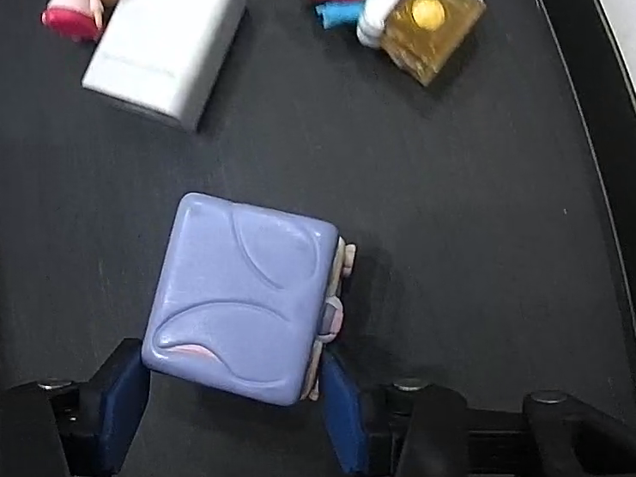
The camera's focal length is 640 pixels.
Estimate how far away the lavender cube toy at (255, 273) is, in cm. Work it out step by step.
Physical span ≈ 3.9 cm
Endpoints: (225, 391), (272, 209)
Span in pixels = sqrt((272 - 225)^2 + (391 - 209)^2) = 188 px
Depth = focal length * physical span / span in pixels = 640 * 3.9 / 188 = 13.3 cm
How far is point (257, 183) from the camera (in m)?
0.194
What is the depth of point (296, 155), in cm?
19.2
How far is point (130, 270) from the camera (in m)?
0.200
